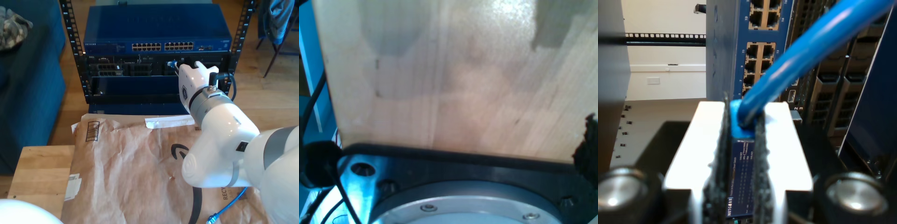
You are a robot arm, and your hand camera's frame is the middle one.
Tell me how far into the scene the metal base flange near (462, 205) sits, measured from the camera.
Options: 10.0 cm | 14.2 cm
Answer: 14.2 cm
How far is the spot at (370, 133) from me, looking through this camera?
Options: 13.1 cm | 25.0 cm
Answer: 13.1 cm
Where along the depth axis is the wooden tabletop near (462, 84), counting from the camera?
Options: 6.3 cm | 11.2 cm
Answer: 11.2 cm
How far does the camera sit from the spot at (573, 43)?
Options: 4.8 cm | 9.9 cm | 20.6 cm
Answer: 9.9 cm
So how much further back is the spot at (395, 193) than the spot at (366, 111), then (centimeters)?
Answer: 2.5 cm
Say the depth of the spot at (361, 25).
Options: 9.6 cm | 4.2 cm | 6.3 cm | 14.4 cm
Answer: 9.6 cm
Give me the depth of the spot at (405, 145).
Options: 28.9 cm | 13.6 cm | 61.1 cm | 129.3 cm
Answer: 13.6 cm
